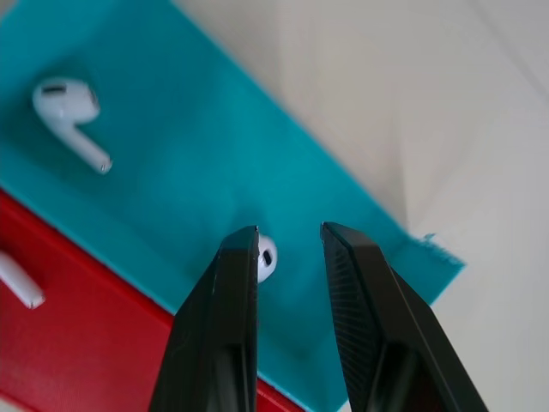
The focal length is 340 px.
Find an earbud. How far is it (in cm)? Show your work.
Location: (65, 103)
Opposite edges: (59, 139), (98, 105)
Apparent span = sqrt((98 - 59)**2 + (139 - 105)**2) = 52 px
Real span ~ 1.8 cm
Depth = focal length * real span / apparent span = 340 * 1.8 / 52 = 11.8 cm
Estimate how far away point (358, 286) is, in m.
0.067
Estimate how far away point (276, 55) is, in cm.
15.0
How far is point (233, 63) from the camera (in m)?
0.138
